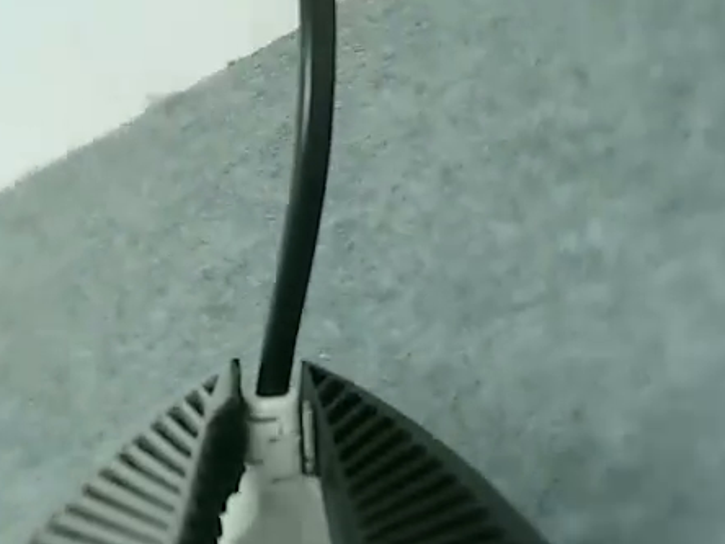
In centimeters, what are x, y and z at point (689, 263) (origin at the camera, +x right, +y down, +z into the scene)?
(10.4, -0.3, 24.2)

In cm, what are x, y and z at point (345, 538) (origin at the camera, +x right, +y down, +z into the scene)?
(-0.2, 3.2, 8.9)

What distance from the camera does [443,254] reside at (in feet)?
0.897

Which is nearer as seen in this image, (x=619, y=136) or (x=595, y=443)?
(x=595, y=443)

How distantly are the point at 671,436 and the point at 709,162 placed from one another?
110 millimetres

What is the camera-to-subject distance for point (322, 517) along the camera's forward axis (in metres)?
0.127

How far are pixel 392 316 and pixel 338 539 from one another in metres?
0.170

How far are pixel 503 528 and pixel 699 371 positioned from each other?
15.3 cm

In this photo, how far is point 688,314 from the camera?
230 mm

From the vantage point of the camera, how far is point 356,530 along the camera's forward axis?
89 millimetres

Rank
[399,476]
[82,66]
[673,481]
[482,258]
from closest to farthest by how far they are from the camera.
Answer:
1. [399,476]
2. [673,481]
3. [482,258]
4. [82,66]

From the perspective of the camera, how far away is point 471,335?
24.5 cm

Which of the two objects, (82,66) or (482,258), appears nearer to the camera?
(482,258)

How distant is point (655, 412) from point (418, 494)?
0.459 feet

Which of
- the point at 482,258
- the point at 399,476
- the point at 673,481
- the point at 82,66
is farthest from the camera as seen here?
the point at 82,66

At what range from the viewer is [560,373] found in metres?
0.227

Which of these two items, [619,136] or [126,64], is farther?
[126,64]

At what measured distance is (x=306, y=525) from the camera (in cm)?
12.7

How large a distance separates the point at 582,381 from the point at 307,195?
0.452 ft

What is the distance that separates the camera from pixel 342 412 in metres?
0.117

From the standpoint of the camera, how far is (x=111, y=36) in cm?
42.1

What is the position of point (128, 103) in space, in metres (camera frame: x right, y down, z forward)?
(-0.147, -0.106, 0.456)
